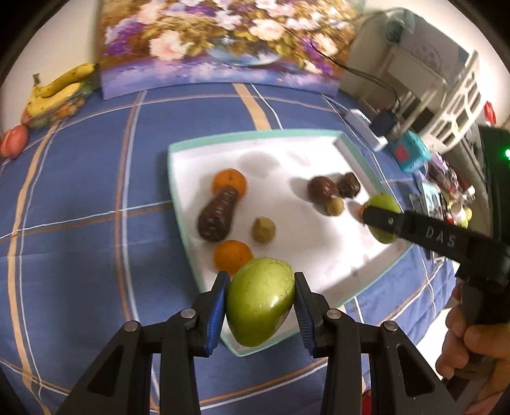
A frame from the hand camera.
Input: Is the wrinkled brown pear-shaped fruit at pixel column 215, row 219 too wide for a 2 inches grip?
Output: No.
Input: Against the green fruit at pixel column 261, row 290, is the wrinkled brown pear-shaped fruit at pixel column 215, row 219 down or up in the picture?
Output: Up.
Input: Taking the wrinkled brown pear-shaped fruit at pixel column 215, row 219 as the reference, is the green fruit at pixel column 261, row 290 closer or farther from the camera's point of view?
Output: Closer.
